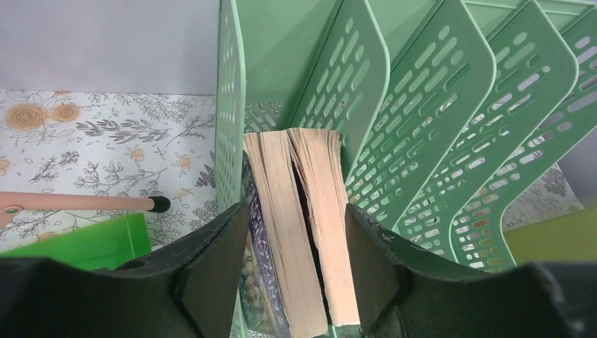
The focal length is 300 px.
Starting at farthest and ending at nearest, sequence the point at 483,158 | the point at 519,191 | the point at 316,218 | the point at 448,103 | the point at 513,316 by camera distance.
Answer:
the point at 519,191 > the point at 483,158 > the point at 448,103 > the point at 316,218 > the point at 513,316

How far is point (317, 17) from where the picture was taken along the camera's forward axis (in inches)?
8.29

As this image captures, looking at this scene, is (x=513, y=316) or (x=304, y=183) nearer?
(x=513, y=316)

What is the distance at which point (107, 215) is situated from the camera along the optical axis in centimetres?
34.5

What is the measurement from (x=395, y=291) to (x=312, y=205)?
0.124 metres

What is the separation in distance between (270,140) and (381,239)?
4.90 inches

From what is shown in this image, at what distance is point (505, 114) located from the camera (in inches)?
10.49

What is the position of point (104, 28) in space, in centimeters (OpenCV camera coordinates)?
(-20.7, -15.2, 31.7)

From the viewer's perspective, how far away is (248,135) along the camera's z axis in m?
0.202

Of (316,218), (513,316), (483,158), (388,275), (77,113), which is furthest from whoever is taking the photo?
(77,113)

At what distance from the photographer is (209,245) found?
90 millimetres

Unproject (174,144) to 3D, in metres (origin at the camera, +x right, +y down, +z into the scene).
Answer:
(-0.167, -0.037, 0.400)

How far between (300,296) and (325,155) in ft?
0.306

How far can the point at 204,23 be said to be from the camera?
33.2 centimetres

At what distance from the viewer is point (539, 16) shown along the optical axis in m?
0.234

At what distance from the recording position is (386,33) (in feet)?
0.796

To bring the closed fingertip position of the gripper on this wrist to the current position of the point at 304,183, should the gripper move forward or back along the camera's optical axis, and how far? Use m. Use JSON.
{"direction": "forward", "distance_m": 0.049}

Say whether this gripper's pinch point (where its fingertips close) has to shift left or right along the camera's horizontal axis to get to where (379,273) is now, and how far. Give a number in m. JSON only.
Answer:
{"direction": "right", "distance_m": 0.024}

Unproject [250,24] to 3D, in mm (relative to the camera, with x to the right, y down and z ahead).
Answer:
(-34, -100, 205)

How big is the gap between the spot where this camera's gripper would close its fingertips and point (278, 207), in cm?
3.9

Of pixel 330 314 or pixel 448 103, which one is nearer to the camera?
pixel 330 314

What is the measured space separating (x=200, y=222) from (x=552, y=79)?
0.368m

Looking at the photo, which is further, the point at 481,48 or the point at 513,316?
the point at 481,48

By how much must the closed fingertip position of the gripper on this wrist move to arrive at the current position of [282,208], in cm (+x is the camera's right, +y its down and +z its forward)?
(-0.8, 0.3, 3.8)

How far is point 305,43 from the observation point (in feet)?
0.757

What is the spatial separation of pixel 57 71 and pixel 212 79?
17.9cm

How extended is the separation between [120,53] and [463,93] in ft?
1.193
